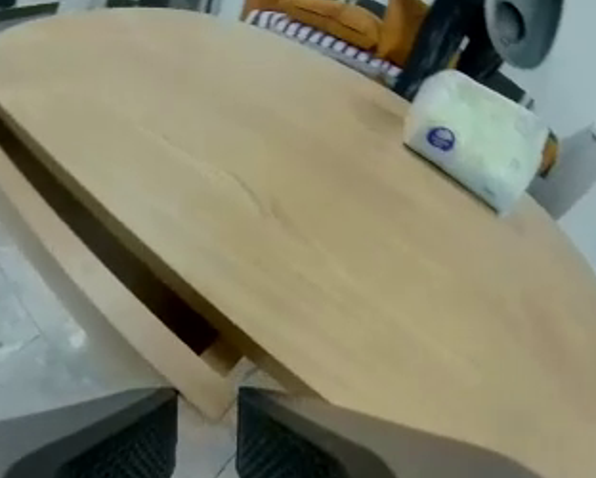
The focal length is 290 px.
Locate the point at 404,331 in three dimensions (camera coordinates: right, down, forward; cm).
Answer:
(4.9, 4.1, 13.0)

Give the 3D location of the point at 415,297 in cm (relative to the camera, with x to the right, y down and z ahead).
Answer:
(6.1, 2.9, 14.9)

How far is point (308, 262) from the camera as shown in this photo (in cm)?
13.1

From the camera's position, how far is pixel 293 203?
15.4 cm

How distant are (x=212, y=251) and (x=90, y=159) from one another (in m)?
0.08

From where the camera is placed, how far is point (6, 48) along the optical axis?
15.9 centimetres

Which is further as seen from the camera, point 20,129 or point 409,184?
point 409,184

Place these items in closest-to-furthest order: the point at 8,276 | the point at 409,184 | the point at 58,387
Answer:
the point at 409,184 → the point at 58,387 → the point at 8,276

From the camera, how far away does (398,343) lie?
12.4 centimetres

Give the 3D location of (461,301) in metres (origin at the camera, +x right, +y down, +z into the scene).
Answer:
(0.096, 0.034, 0.165)

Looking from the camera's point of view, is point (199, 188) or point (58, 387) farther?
point (58, 387)

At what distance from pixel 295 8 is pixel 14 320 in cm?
166.4

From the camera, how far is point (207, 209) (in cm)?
12.6

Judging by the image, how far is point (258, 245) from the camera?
12.5 centimetres

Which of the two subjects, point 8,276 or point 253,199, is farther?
point 8,276

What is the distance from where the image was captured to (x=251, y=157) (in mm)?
167

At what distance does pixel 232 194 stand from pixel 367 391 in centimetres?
10.5

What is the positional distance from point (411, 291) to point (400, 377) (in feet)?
0.16

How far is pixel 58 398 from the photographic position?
32.6 cm

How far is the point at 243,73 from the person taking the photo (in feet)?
0.87

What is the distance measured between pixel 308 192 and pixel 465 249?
0.12 meters

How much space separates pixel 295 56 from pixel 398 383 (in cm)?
42.7

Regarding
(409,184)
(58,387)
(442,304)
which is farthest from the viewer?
(58,387)
